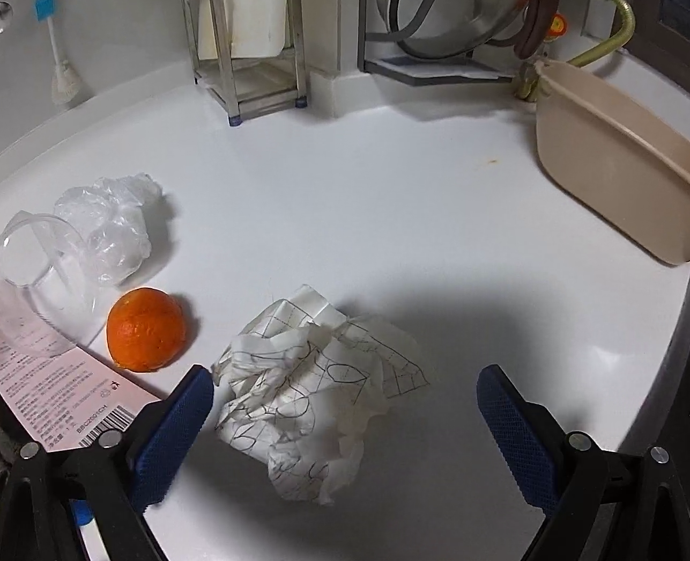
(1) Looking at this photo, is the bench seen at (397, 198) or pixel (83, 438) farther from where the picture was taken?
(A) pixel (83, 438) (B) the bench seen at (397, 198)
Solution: B
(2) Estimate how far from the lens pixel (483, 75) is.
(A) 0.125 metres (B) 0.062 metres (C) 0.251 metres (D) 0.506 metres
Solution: C
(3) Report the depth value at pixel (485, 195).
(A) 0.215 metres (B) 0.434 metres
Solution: A
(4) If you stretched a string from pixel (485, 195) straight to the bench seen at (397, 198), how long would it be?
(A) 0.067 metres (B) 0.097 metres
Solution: A
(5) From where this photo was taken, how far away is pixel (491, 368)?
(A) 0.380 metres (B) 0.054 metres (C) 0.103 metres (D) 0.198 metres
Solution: C
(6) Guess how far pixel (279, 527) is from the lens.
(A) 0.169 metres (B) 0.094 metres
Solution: B
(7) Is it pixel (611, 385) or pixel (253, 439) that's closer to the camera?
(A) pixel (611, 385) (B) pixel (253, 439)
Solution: B
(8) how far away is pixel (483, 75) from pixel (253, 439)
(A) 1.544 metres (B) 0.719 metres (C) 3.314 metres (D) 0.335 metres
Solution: D
